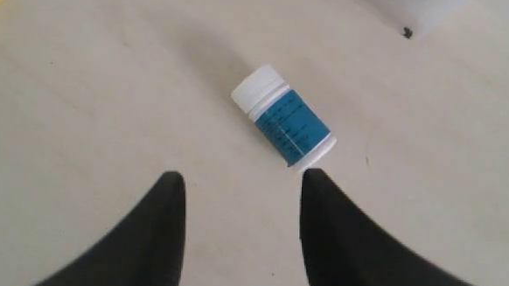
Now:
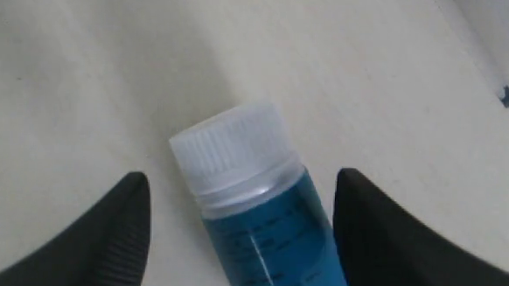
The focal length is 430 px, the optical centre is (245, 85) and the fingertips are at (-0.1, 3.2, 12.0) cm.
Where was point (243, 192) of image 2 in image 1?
[265, 102]
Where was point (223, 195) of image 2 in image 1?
[257, 106]
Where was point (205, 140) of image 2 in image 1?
[242, 86]
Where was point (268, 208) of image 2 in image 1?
[276, 104]
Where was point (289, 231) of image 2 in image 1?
[288, 111]
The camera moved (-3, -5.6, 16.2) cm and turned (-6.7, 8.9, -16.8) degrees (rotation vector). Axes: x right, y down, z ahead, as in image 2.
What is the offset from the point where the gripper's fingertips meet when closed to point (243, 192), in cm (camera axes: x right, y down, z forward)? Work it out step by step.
Same point in image 1: (265, 102)
Lens distortion: small
Corrected for the turn = (265, 102) rotated by (6.7, -8.9, 16.8) degrees = (200, 48)
Disparity in y = 48 - 192 = -144 px
Pixels from centre = 48 - 85 = -37 px
Depth = (focal length * move down - pixels from centre * move ahead) / disparity = (430 * (-5.6) - (-37) * 16.2) / (-144) = (-2408 - (-599.4)) / (-144) = -1808.6 / (-144) = 12.6 cm
Right of the camera = (x - centre x) * depth / focal length = (243 - 245) * 12.6 / 430 = -0.1 cm
Down from the camera = (y - centre y) * depth / focal length = (192 - 85) * 12.6 / 430 = 3.1 cm
Offset = (right, down, depth) - fingertips = (-0.1, 3.1, 12.6) - (-0.1, 3.2, 12.0) = (0.0, -0.1, 0.6) cm
Is that point where the fingertips would close? maybe
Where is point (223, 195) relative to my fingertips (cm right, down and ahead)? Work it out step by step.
Same point in image 1: (257, 106)
Lens distortion: small
Corrected for the turn = (257, 106) rotated by (6.7, -8.9, 16.8) degrees = (191, 49)
Disparity in y = 49 - 195 = -146 px
Pixels from centre = 49 - 85 = -36 px
Depth = (focal length * move down - pixels from centre * move ahead) / disparity = (430 * (-5.6) - (-36) * 16.2) / (-146) = (-2408 - (-583.2)) / (-146) = -1824.8 / (-146) = 12.5 cm
Right of the camera = (x - centre x) * depth / focal length = (223 - 245) * 12.5 / 430 = -0.6 cm
Down from the camera = (y - centre y) * depth / focal length = (195 - 85) * 12.5 / 430 = 3.2 cm
Offset = (right, down, depth) - fingertips = (-0.6, 3.2, 12.5) - (-0.1, 3.2, 12.0) = (-0.5, 0.0, 0.5) cm
Is that point where the fingertips would close? yes
